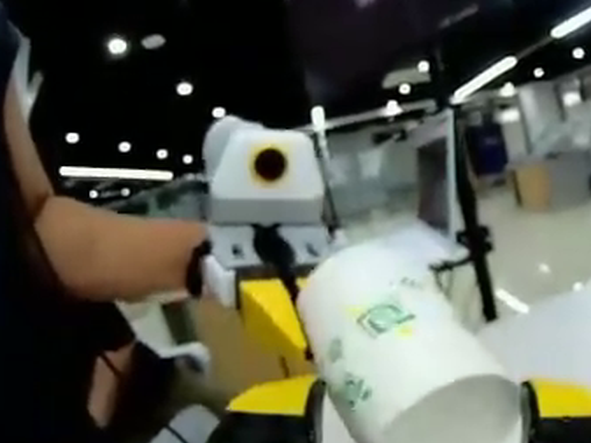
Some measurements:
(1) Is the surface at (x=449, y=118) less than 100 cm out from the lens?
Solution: Yes
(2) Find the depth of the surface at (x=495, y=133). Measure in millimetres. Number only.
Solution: 4931
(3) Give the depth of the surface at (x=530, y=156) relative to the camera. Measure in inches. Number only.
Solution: 180.5
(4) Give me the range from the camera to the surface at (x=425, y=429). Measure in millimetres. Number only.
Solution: 89
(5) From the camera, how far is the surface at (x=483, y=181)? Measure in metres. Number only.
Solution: 5.127
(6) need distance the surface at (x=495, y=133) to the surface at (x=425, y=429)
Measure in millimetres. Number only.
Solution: 5834
